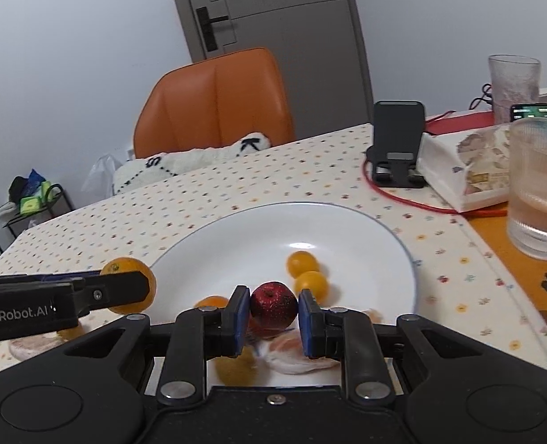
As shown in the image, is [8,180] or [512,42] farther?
[8,180]

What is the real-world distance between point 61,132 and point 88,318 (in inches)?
68.83

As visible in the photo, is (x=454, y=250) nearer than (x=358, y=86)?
Yes

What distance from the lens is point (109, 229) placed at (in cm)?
43.7

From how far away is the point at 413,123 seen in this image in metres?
0.356

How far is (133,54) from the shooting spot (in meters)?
1.434

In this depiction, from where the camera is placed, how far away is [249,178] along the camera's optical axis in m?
0.458

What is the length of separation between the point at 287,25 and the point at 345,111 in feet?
1.860

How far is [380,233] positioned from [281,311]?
0.133 meters

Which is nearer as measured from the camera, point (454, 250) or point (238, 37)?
point (454, 250)

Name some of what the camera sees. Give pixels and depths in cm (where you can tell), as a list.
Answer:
- red fruit [273, 307]: 12.8 cm
- peeled segment [296, 351]

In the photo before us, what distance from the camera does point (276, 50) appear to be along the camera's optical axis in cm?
151.4

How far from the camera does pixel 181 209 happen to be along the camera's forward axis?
430 mm

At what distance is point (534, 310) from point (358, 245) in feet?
0.472

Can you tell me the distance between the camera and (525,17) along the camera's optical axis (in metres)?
0.485

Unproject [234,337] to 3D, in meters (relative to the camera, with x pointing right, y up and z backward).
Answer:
(-0.011, -0.034, -0.094)

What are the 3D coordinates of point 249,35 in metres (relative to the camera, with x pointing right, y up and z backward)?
(-0.119, 0.919, -1.458)

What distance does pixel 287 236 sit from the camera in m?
0.286
